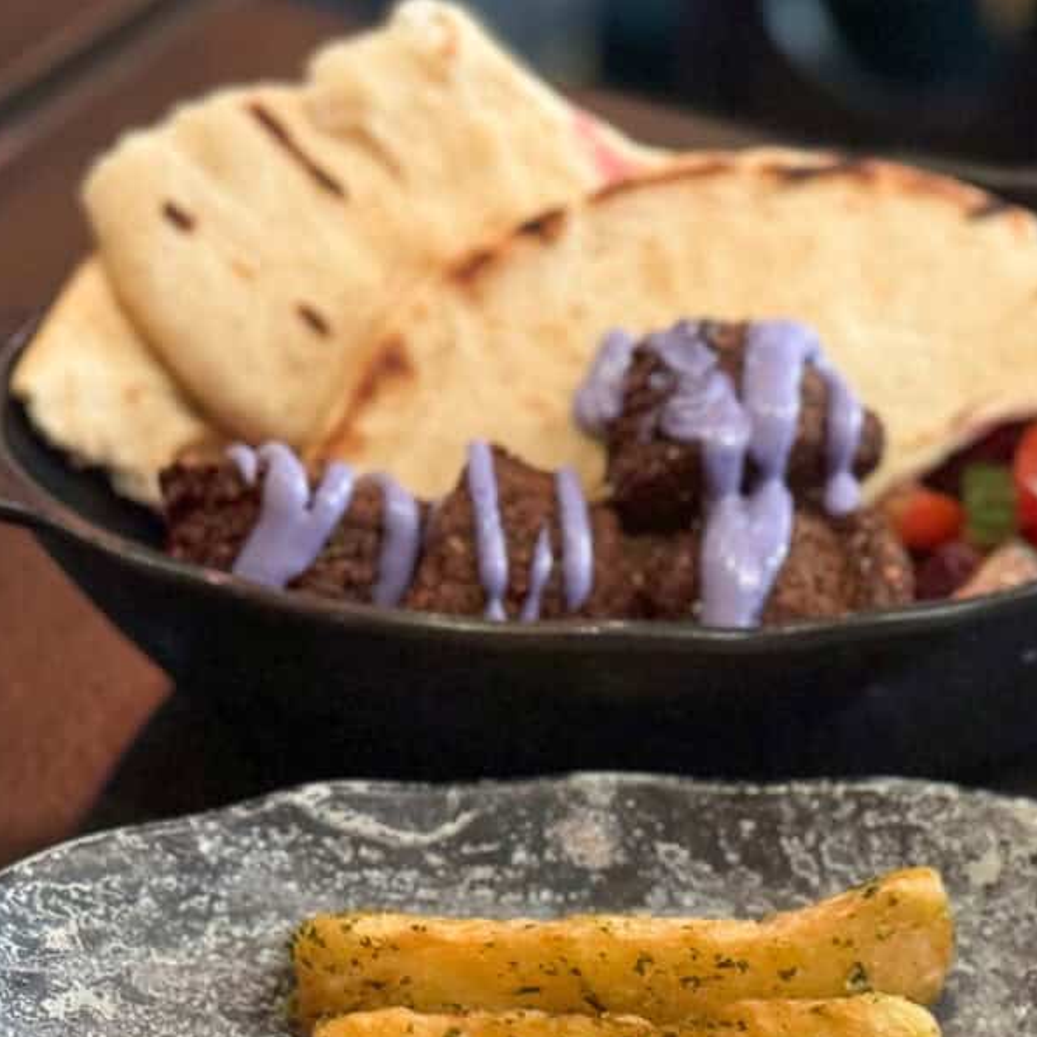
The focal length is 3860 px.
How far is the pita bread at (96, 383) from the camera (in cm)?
71.2
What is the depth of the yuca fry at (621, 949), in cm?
58.9
